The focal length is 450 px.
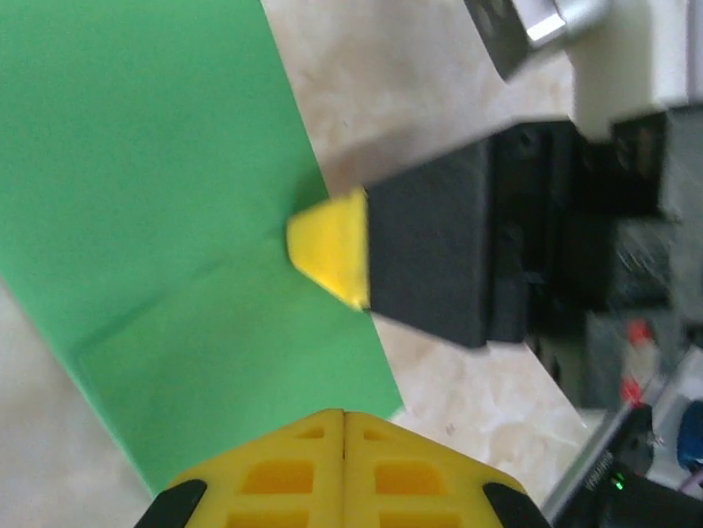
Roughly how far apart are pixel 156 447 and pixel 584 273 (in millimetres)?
127

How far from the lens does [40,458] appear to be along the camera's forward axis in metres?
0.111

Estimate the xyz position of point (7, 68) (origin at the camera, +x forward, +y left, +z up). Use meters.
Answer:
(0.101, 0.079, 0.045)

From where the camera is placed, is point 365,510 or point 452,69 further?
point 452,69

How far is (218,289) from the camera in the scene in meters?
0.139

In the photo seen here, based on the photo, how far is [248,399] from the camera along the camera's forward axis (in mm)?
149

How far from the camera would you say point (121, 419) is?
123mm

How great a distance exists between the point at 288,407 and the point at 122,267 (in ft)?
0.248

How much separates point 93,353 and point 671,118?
144 mm

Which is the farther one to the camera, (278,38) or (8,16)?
(278,38)

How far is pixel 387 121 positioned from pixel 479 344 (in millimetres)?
99

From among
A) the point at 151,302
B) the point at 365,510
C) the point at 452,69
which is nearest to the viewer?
the point at 365,510

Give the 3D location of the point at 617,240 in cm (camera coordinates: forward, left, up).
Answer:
(9.2, -5.4, 0.5)

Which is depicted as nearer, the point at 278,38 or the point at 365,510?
the point at 365,510

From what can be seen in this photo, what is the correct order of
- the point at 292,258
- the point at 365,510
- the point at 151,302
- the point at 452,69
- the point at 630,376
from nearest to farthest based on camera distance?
1. the point at 365,510
2. the point at 630,376
3. the point at 151,302
4. the point at 292,258
5. the point at 452,69

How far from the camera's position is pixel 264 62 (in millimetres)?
143

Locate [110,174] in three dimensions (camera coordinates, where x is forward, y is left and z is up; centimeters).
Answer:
(11.7, 6.4, 2.4)

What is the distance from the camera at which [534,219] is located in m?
0.121

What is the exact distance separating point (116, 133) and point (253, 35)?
0.175 ft

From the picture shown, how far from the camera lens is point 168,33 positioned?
123 millimetres

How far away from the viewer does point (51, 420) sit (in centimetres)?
11.2

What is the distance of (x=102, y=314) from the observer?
4.65 inches

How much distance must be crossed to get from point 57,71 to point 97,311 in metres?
0.061
